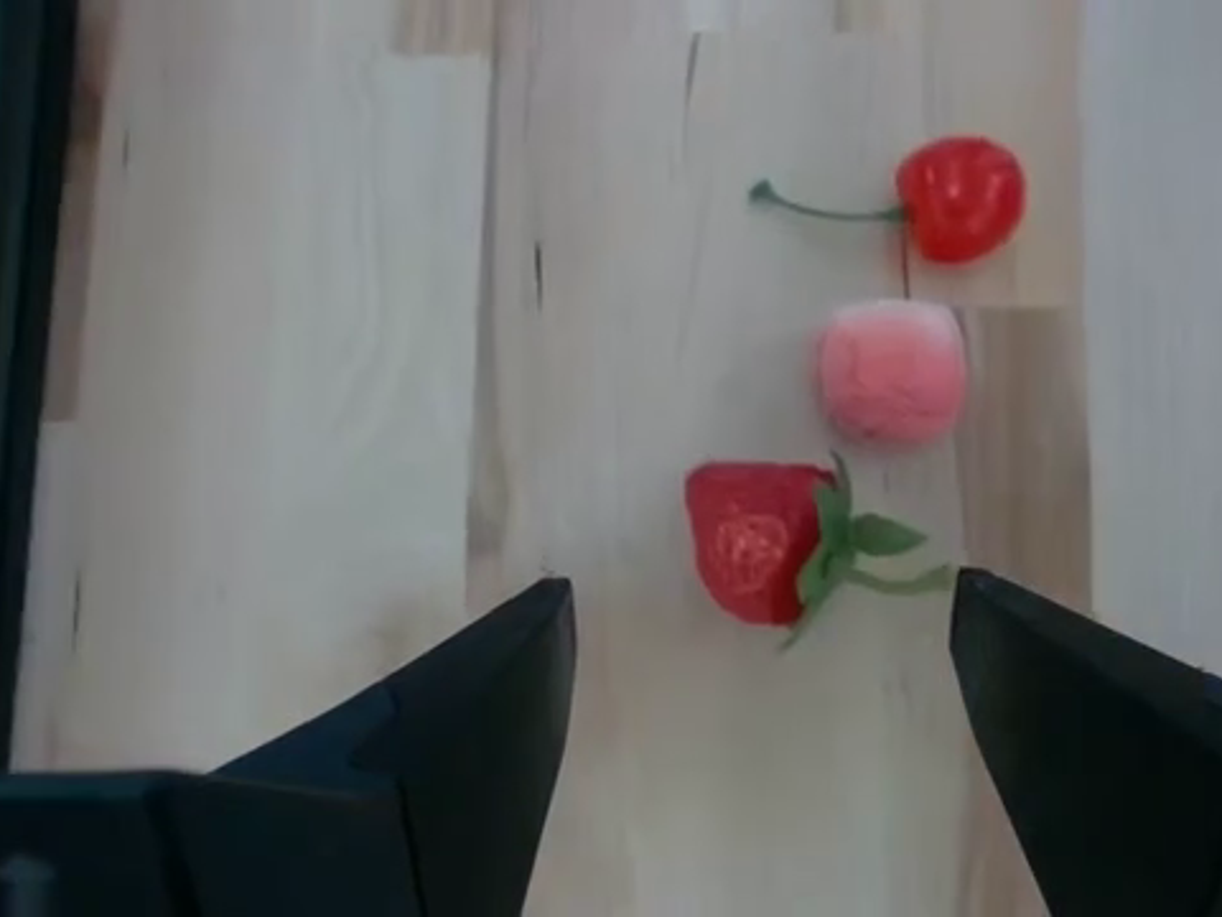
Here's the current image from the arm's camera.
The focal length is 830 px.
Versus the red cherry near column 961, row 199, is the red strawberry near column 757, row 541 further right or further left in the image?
left
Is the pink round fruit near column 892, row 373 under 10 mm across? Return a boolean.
false
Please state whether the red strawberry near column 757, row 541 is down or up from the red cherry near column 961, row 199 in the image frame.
down
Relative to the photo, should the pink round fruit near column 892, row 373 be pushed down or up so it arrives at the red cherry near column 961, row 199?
up
